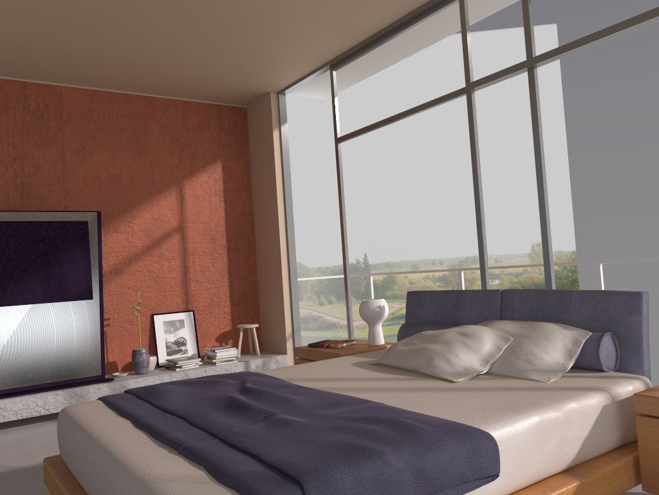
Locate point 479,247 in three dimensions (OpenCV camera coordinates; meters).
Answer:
(1.07, 0.00, 4.09)

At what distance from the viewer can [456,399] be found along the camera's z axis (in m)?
2.37

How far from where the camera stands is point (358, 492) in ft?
5.18

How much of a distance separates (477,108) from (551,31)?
13.7 ft

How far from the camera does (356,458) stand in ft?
5.40

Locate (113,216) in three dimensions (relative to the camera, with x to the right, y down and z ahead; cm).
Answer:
(-220, -31, 582)

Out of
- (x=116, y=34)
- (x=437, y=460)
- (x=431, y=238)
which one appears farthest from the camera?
(x=431, y=238)

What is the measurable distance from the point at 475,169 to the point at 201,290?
346 centimetres

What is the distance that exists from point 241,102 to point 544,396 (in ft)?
17.1

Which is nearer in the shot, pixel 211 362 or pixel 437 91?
pixel 211 362

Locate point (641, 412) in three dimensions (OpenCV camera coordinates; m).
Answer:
(1.24, 0.65, 2.27)

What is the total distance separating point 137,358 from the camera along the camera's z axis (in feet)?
17.9

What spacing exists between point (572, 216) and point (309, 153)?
10751mm

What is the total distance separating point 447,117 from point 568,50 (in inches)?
795

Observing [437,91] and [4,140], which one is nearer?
[4,140]

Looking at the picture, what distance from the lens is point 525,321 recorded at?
3103 millimetres

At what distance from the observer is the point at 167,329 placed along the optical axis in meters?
6.00

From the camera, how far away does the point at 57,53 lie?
4892mm

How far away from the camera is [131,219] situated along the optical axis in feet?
19.4

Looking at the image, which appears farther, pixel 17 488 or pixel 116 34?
pixel 116 34

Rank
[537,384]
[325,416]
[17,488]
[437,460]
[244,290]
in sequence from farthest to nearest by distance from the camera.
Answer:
1. [244,290]
2. [17,488]
3. [537,384]
4. [325,416]
5. [437,460]

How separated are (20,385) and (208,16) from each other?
11.2 feet

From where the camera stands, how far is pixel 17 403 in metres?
4.71
